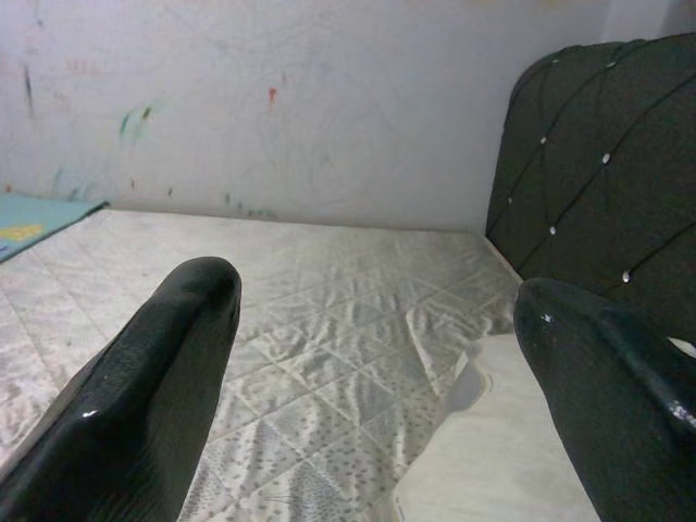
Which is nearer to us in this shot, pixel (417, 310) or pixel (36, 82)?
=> pixel (417, 310)
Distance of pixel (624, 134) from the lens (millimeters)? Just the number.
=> 757
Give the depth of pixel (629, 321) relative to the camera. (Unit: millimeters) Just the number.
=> 75
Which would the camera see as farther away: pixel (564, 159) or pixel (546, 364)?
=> pixel (564, 159)
